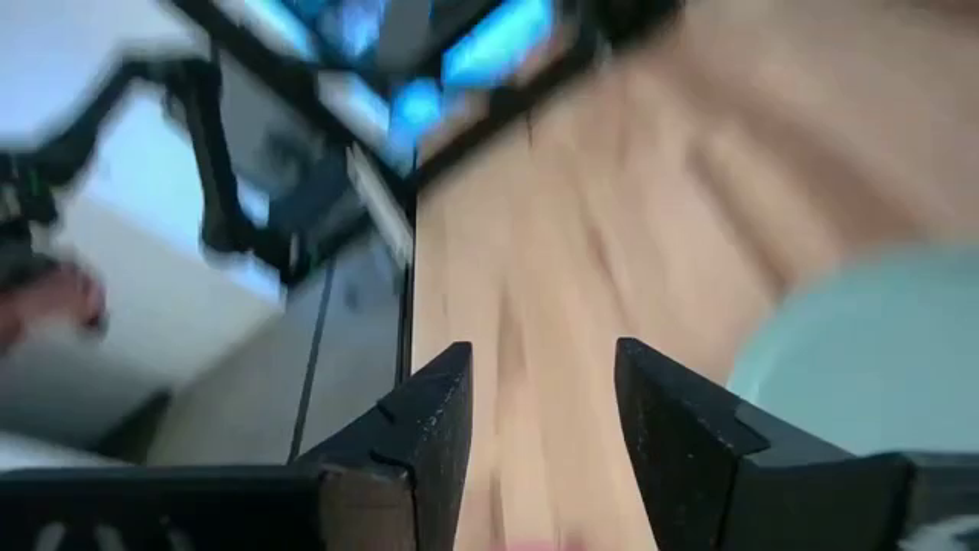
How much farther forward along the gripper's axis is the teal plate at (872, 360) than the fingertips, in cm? It's 12.8 centimeters.
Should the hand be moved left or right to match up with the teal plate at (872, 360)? Pretty sure it's right.
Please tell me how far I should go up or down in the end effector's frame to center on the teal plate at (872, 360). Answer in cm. Move 7.4 centimeters down.
